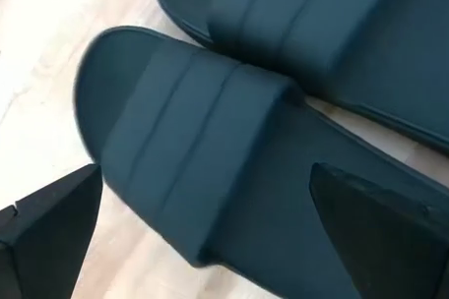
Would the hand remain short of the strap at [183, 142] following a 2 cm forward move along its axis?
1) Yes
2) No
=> 1) Yes
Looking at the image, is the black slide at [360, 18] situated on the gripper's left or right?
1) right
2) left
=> 1) right
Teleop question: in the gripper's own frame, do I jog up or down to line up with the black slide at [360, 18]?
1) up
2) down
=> 1) up
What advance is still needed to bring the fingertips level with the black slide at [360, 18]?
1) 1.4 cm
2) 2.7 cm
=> 2) 2.7 cm
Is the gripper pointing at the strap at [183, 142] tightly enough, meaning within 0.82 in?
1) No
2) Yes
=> 2) Yes
